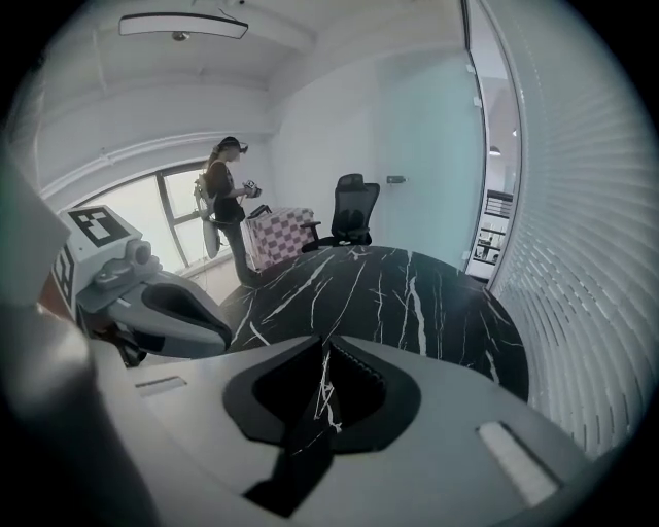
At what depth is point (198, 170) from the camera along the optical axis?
2.019 m

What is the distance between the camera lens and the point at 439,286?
1.249ft

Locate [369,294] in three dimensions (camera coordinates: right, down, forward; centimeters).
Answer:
(10.8, 9.3, 39.7)

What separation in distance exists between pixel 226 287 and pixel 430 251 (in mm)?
2803

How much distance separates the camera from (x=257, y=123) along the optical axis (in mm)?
2004

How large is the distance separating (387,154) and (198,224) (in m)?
3.230

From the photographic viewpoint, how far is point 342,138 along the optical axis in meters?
1.582

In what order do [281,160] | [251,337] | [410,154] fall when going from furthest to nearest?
[281,160] → [410,154] → [251,337]

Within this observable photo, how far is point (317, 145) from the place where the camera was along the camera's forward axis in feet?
6.022

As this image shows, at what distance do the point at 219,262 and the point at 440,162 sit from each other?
3.631 m

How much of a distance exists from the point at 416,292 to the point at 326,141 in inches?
83.75

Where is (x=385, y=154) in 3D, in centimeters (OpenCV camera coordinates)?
(59.3, -109.1, 137.5)

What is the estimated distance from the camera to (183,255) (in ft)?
7.528

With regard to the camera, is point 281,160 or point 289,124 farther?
point 281,160

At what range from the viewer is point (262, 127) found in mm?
2075

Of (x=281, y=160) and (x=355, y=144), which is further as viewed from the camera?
(x=281, y=160)

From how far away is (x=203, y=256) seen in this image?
101.45 inches
